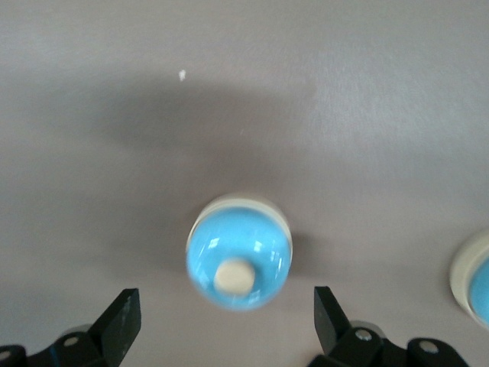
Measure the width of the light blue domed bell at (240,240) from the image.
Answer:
About 55 mm across.
